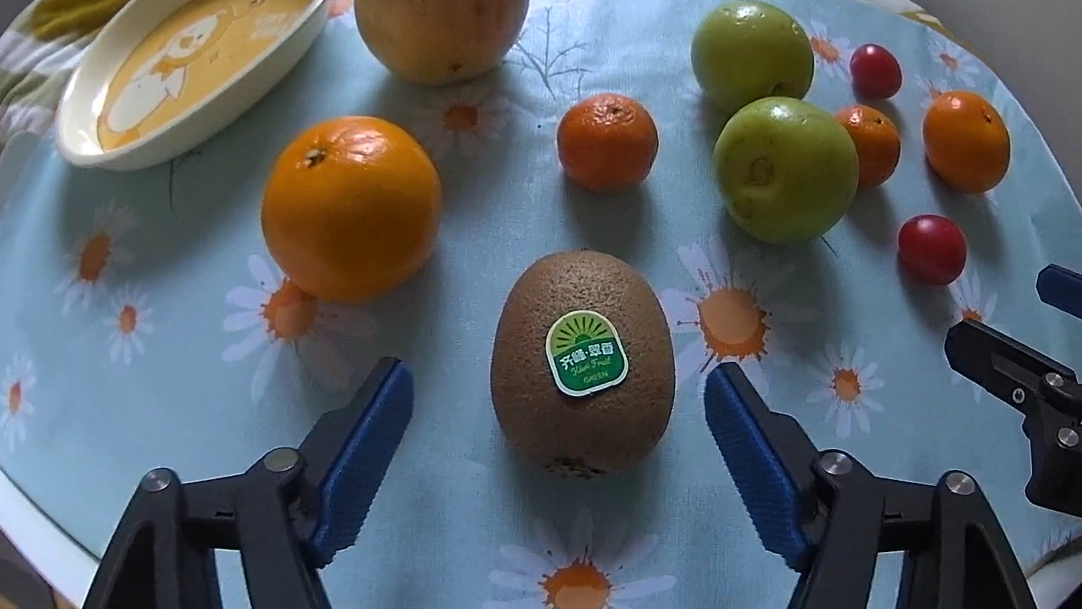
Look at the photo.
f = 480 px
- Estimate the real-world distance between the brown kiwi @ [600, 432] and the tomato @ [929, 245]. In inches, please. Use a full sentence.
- The straight-line distance between the brown kiwi @ [600, 432] and the tomato @ [929, 245] is 6.2 in.
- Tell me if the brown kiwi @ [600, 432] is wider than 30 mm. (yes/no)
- yes
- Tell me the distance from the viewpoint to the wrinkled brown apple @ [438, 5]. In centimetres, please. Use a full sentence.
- In this image, the depth of the wrinkled brown apple @ [438, 5] is roughly 14.9 cm.
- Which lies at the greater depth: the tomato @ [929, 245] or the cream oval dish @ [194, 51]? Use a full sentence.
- When the tomato @ [929, 245] and the cream oval dish @ [194, 51] are compared by camera distance, the farther is the cream oval dish.
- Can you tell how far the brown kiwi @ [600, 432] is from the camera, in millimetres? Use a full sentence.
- The brown kiwi @ [600, 432] is at a depth of 105 mm.
